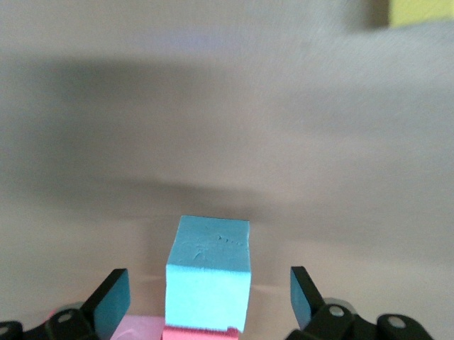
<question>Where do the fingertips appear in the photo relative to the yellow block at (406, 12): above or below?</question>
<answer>The fingertips appear below the yellow block at (406, 12) in the photo.</answer>
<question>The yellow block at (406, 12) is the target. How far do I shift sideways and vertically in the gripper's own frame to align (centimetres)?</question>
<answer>You'd move 12.0 centimetres right and 15.6 centimetres up.</answer>
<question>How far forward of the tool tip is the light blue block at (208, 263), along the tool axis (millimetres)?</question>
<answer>21 millimetres in the pointing direction.</answer>
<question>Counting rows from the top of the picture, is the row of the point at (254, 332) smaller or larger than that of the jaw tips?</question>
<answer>The row number is larger for the point at (254, 332).</answer>
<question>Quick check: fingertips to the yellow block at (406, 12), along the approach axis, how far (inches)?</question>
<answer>It's 0.8 inches.</answer>
